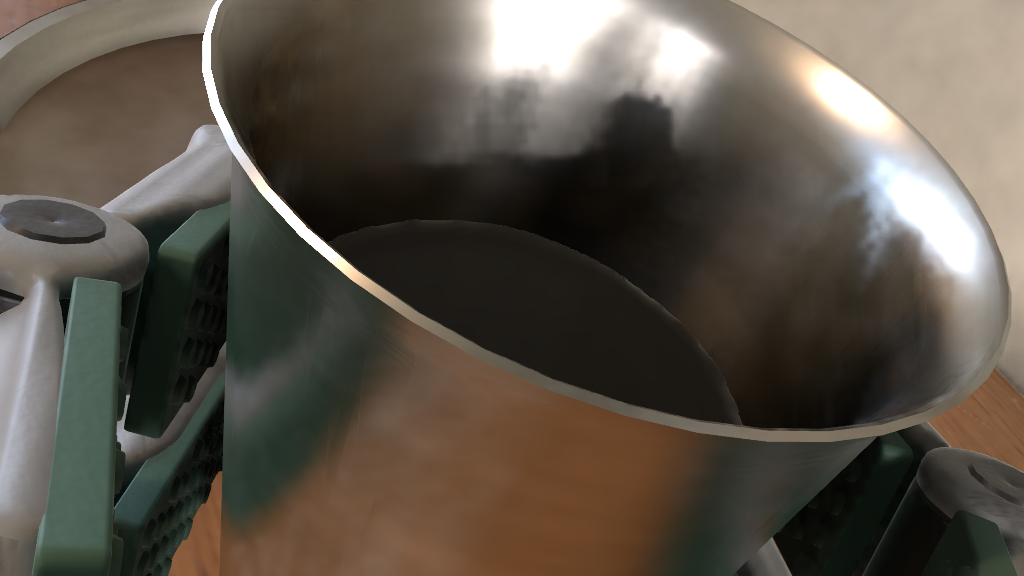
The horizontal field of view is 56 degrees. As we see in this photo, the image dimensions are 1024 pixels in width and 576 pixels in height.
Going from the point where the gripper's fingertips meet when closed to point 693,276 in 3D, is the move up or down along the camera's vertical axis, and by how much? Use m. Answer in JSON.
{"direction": "up", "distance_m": 0.019}

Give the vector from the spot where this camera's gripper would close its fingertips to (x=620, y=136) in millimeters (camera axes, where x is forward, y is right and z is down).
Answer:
(0, 18, -38)

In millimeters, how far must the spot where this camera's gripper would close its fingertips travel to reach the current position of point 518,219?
29

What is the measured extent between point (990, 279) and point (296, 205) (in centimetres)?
7.4

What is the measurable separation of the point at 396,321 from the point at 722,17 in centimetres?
7.3

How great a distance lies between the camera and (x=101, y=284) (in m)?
0.076

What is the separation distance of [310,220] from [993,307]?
0.249 feet

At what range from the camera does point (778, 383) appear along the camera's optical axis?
11.7cm

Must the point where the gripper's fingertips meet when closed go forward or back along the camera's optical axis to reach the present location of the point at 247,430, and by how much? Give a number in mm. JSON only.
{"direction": "back", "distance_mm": 35}

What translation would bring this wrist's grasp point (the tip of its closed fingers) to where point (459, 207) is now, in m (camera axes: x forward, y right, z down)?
(0.007, -0.003, -0.029)

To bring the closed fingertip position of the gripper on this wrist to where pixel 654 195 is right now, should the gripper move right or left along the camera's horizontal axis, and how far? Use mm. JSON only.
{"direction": "right", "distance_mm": 23}

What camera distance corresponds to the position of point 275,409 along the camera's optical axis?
85 mm

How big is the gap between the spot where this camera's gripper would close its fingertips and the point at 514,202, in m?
0.031

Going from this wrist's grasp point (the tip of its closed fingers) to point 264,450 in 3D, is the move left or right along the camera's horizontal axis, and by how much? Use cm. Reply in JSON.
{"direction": "left", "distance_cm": 1.9}

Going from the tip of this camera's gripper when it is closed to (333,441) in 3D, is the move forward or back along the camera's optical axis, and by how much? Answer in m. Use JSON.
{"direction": "back", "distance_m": 0.049}

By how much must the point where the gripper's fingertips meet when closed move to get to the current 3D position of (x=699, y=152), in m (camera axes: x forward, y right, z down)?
(-0.003, 0.028, -0.035)

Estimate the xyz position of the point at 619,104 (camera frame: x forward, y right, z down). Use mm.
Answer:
(126, 14, -24)

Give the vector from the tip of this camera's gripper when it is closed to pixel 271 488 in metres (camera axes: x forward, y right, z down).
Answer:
(-0.036, -0.019, 0.001)

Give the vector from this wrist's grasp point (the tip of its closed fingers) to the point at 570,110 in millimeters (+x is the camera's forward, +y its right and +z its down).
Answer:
(-1, 12, -41)

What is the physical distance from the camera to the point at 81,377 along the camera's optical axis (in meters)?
0.063
